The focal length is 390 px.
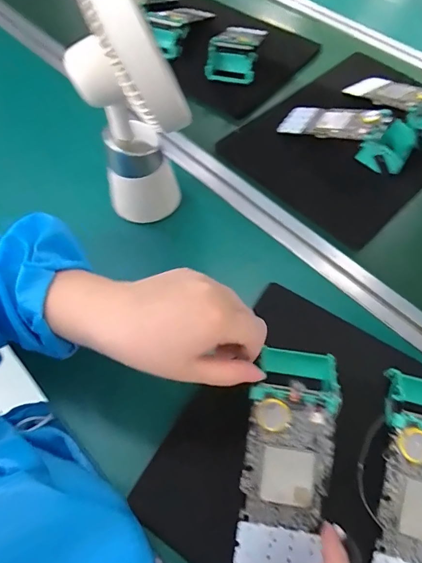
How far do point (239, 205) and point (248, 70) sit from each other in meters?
0.260

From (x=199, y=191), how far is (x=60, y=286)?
0.713 ft

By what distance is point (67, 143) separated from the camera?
0.893m

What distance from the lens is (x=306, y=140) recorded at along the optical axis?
537 millimetres

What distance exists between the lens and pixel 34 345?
32.9 cm

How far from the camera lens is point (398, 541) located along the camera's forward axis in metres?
0.291

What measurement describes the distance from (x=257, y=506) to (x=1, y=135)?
83.4 centimetres

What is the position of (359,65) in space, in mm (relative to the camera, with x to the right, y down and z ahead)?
(243, -353, 618)

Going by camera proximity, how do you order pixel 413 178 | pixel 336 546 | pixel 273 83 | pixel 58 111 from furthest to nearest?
pixel 58 111
pixel 273 83
pixel 413 178
pixel 336 546

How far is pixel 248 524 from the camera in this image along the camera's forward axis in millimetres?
305

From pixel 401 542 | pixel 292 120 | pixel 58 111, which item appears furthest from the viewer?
pixel 58 111

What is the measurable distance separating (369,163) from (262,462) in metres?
0.400

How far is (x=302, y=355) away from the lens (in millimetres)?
363

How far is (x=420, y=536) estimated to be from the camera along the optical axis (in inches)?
11.39

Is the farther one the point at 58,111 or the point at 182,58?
the point at 58,111

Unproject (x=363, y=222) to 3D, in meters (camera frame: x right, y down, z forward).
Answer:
(0.217, -0.084, 0.543)

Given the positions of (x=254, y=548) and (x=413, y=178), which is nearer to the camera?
(x=254, y=548)

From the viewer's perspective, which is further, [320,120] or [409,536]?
[320,120]

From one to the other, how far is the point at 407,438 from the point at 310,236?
0.247 metres

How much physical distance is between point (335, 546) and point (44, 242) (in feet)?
1.031

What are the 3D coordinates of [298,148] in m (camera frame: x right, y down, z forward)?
(0.124, -0.189, 0.544)

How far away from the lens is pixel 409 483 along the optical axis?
0.298 meters

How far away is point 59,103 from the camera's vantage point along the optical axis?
0.844m
